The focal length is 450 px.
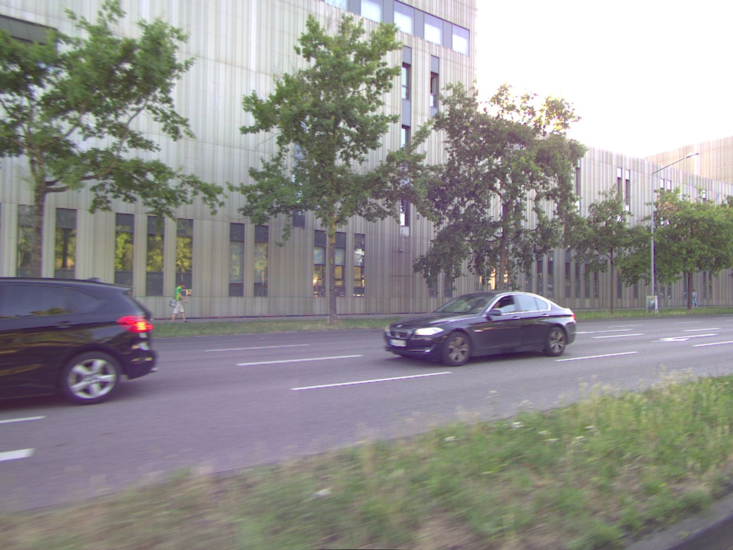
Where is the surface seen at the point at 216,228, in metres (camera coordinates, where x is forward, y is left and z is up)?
(22.81, 7.62, 2.25)

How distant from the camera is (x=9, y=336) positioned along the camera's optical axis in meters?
5.24

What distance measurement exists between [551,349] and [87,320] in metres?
9.22

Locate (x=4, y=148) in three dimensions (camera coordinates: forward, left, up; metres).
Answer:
(16.72, 13.47, 4.52)

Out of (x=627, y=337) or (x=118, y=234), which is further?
(x=118, y=234)

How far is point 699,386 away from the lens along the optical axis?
17.2 feet

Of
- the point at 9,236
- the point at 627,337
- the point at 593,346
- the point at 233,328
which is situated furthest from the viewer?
the point at 9,236

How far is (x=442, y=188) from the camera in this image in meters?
22.9

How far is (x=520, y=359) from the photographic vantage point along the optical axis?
30.3 ft

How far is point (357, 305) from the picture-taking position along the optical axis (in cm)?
2706

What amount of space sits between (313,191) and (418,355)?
10.4 metres

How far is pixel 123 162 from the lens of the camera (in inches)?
570

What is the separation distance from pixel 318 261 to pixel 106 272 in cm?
1073

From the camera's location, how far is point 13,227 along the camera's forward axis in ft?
61.0

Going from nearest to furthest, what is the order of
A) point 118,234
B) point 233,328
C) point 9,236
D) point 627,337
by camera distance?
1. point 627,337
2. point 233,328
3. point 9,236
4. point 118,234

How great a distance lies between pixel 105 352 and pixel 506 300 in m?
8.11

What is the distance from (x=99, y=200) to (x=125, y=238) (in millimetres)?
3904

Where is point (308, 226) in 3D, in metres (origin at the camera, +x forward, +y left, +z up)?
(25.50, 3.28, 2.61)

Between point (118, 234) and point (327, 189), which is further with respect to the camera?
point (118, 234)

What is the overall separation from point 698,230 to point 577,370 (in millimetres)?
32369

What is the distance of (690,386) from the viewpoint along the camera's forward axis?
550 centimetres

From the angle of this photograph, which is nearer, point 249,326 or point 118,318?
point 118,318

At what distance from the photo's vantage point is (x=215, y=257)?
2276cm
